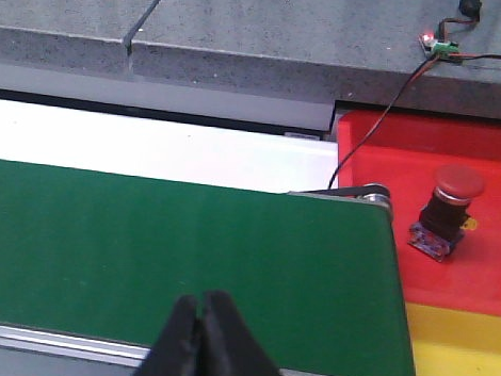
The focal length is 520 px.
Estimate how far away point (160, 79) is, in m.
0.569
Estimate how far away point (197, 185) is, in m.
0.405
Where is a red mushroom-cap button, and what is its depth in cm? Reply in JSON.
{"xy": [459, 181], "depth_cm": 40.6}
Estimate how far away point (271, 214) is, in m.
0.383
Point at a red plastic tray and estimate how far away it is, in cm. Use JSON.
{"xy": [478, 280], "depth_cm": 43.0}
